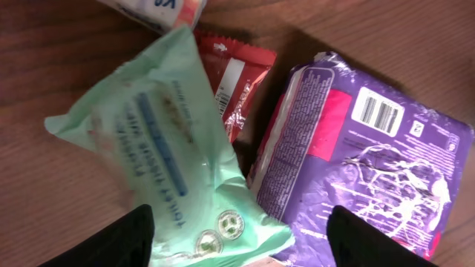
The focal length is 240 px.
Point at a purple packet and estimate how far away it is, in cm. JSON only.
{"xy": [364, 151], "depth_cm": 13.0}
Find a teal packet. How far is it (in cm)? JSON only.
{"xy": [144, 119], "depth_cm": 9.9}
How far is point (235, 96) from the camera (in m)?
0.14
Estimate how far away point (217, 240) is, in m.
0.11
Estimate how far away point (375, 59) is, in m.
0.19
